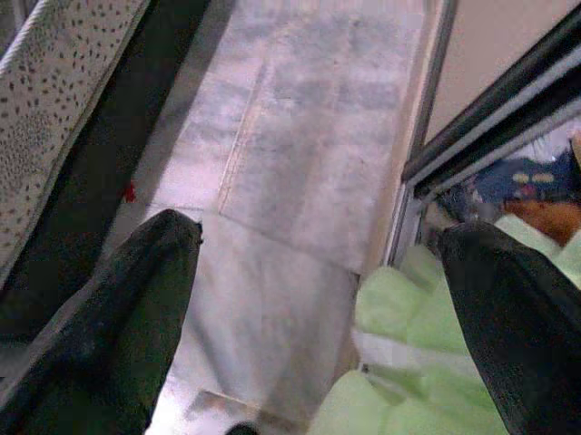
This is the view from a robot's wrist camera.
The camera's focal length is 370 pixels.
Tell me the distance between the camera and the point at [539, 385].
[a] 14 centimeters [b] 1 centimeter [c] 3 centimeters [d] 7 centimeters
d

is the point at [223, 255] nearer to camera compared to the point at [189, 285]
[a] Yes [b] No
b

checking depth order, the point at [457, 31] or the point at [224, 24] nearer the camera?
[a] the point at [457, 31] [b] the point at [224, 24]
a

